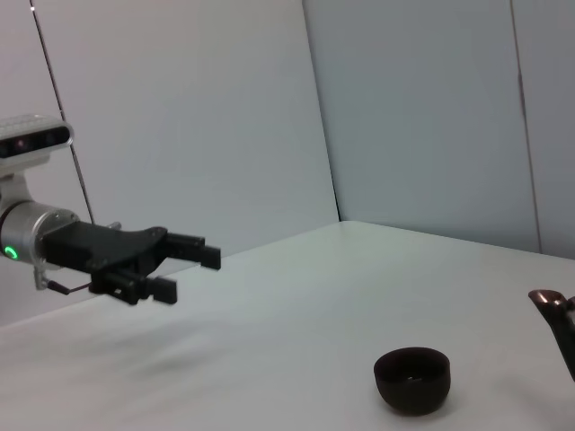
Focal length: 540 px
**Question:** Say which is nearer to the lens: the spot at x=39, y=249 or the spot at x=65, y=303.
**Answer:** the spot at x=39, y=249

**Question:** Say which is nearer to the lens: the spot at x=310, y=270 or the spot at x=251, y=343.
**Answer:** the spot at x=251, y=343

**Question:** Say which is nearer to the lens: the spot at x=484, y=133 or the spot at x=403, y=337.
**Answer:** the spot at x=403, y=337

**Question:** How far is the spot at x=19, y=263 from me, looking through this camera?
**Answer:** Somewhere near 745 millimeters.

